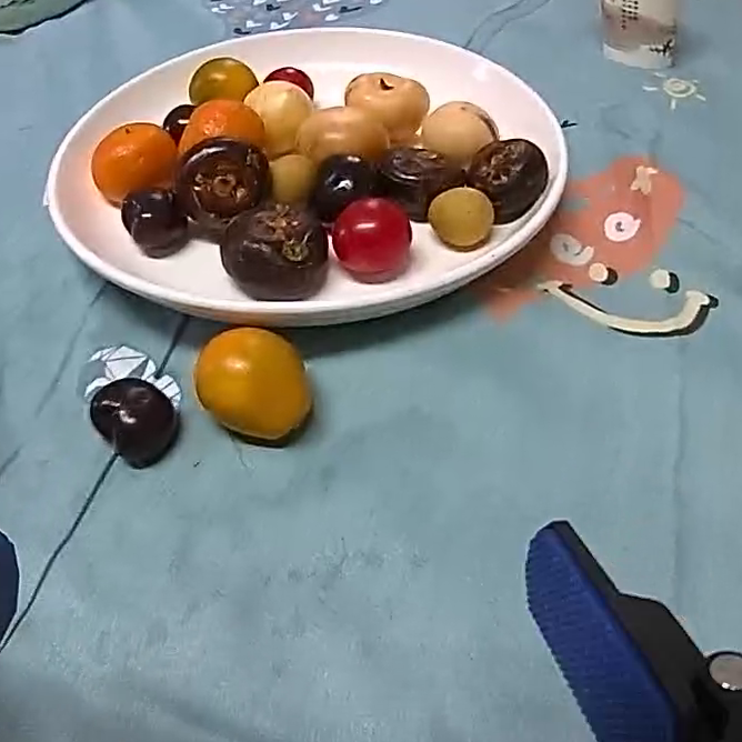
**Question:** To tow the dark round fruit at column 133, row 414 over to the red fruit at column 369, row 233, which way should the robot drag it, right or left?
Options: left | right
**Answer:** right

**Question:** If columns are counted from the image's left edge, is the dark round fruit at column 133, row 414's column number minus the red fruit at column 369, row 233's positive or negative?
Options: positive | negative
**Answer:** negative

